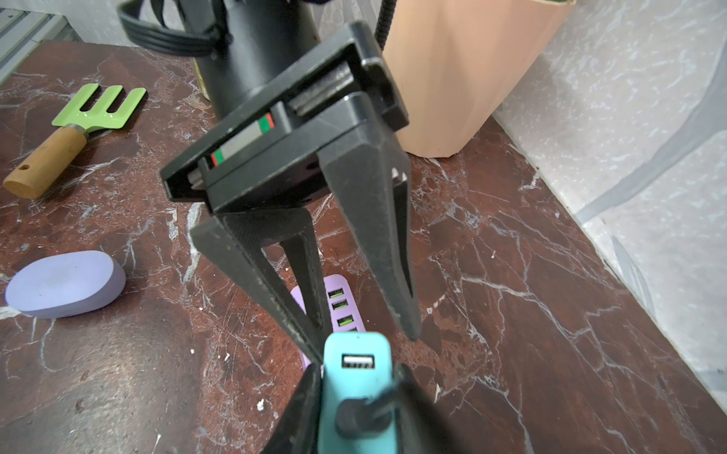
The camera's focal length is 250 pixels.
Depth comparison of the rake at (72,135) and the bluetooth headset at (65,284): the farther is the rake.
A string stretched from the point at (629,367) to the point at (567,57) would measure 39.7 centimeters.
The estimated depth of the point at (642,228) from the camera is 31.8 centimeters.
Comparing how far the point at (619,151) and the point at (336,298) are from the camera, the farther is the point at (619,151).
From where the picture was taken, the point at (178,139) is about 30.8 centimeters away.
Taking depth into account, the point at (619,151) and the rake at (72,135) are 64.0 centimeters apart.
